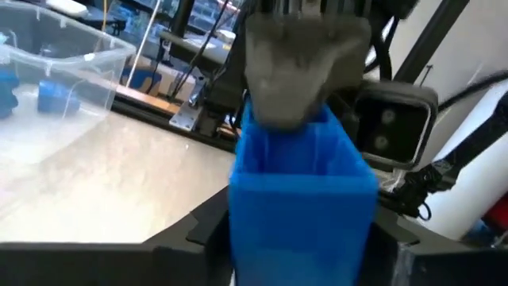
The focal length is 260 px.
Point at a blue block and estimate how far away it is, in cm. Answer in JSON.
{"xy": [304, 182], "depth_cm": 6.0}
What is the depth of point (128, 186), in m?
0.374
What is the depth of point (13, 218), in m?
0.265
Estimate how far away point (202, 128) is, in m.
0.592
